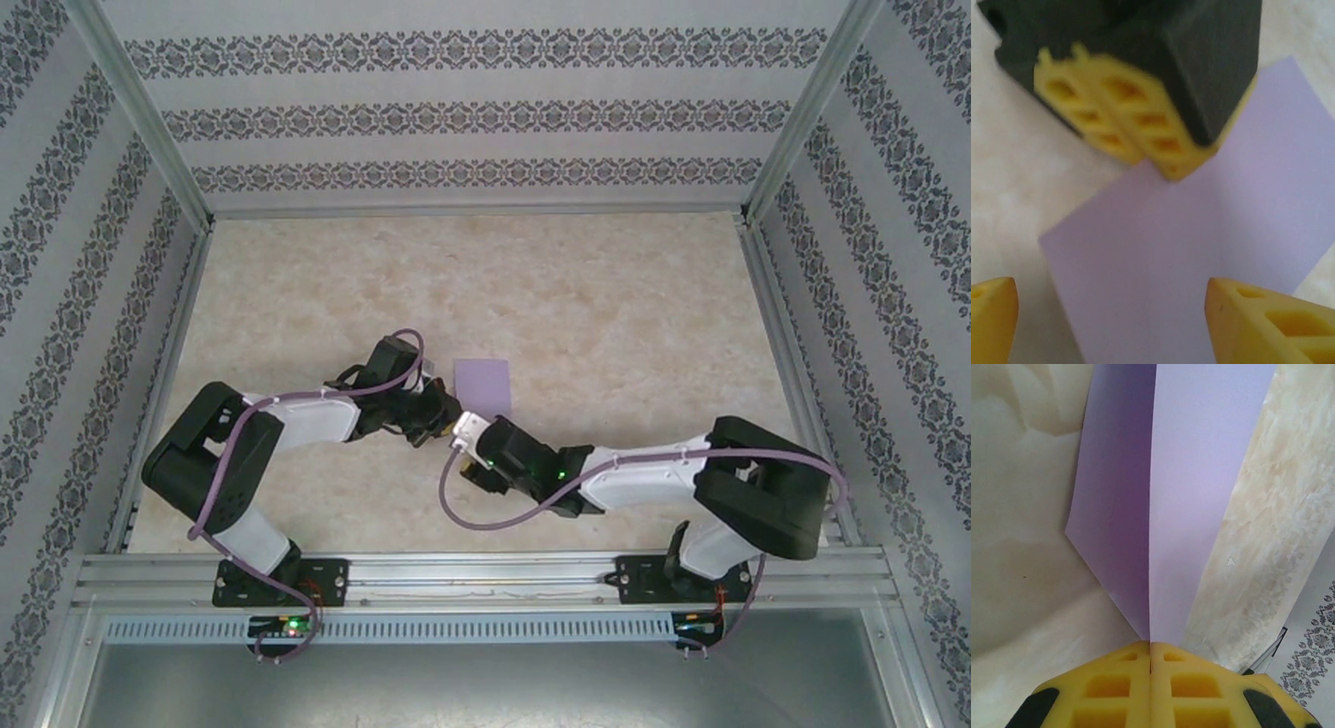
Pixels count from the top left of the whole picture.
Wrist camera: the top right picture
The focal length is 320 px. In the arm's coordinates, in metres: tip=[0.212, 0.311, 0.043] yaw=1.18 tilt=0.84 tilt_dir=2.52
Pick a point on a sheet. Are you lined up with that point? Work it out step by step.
Sheet: pixel (1191, 252)
Spot straight below the gripper: (1090, 294)
Error right in the image ≈ 0.046 m
Error up in the image ≈ 0.018 m
Image right, in the arm's axes = (cos(yaw), sin(yaw)) = (cos(1.18), sin(1.18)) = (0.381, 0.925)
Image up, in the arm's axes = (-sin(yaw), cos(yaw)) = (-0.925, 0.381)
Move = error right * image right + error up * image up = 0.046 * (0.381, 0.925) + 0.018 * (-0.925, 0.381) = (0.001, 0.049) m
Target = tip + move = (0.212, 0.311) + (0.001, 0.049) = (0.213, 0.360) m
Distance to move = sqrt(0.001^2 + 0.049^2) = 0.049 m
Lined up (within 0.02 m)? 0.049 >= 0.02, so no
